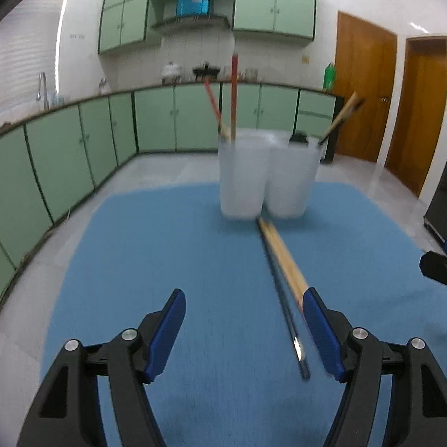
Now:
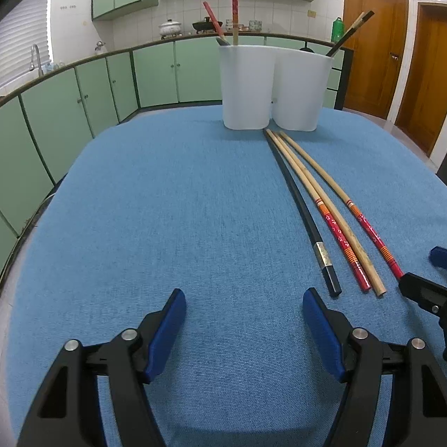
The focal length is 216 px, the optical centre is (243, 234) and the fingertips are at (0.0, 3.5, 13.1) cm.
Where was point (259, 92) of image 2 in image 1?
[253, 187]
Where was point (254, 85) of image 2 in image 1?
[248, 180]
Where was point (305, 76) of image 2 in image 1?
[295, 170]
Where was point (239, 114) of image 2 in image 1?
[235, 203]
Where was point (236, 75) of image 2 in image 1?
[233, 171]
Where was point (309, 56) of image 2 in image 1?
[300, 152]
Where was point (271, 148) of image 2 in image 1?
[262, 242]
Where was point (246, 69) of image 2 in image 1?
[242, 164]
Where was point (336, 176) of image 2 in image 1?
[319, 271]
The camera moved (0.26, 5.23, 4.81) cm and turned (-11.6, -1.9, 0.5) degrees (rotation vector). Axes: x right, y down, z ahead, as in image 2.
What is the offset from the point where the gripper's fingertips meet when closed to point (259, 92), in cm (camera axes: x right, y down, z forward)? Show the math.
Same point in image 1: (253, 187)
Lens distortion: too large to triangulate
Estimated depth ~ 22.5 cm
Right of the camera ~ 2.0 cm
Down from the camera ~ -17.6 cm
From the fingertips = (right, down, depth) - fingertips = (2.0, -17.6, 22.5) - (0.0, 3.5, 13.1) = (2.0, -21.1, 9.4) cm
If I closed now, would that point be between the fingertips? no
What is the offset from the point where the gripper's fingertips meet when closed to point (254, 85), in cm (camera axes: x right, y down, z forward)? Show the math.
Same point in image 1: (248, 180)
Lens distortion: too large to triangulate
Estimated depth ~ 21.7 cm
Right of the camera ~ 1.3 cm
Down from the camera ~ -18.2 cm
From the fingertips = (right, down, depth) - fingertips = (1.3, -18.2, 21.7) - (0.0, 3.5, 13.1) = (1.3, -21.7, 8.6) cm
If I closed now, would that point be between the fingertips? no
